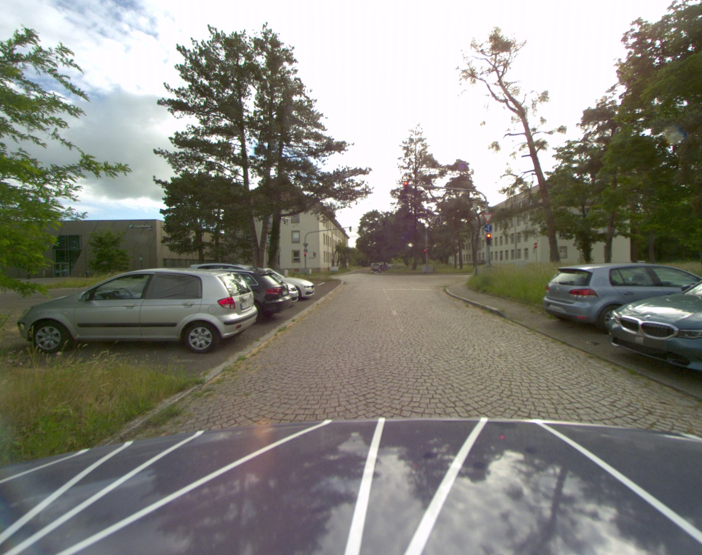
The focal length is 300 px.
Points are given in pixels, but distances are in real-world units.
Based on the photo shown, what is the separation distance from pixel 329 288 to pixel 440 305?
10.9 m

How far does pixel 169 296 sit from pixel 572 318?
7.93m

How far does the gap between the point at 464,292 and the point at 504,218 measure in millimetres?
10887

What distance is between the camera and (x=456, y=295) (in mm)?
13787

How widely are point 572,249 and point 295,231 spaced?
5022cm

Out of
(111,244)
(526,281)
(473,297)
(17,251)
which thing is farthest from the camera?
(111,244)

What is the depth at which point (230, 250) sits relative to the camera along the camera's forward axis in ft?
159

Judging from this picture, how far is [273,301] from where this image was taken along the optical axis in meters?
8.35

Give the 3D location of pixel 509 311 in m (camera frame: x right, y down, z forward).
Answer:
(4.94, 1.05, 8.93)

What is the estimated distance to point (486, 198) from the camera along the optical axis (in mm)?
39028

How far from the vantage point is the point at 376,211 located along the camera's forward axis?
208ft

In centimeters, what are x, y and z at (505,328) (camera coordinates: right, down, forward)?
(401, 131, 743)

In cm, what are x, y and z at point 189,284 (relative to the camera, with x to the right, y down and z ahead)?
(-283, 12, 576)

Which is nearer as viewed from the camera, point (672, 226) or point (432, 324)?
point (432, 324)

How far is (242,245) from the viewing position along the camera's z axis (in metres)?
49.6

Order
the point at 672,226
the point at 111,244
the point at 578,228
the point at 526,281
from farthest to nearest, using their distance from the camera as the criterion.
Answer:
the point at 111,244
the point at 578,228
the point at 672,226
the point at 526,281

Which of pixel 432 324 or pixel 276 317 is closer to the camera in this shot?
pixel 432 324

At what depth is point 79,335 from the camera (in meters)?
5.65

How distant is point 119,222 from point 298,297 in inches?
2364

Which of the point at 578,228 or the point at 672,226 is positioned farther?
the point at 578,228

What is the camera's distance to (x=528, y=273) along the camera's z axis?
1104 centimetres

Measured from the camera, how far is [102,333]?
18.4 ft

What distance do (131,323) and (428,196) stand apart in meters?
42.2
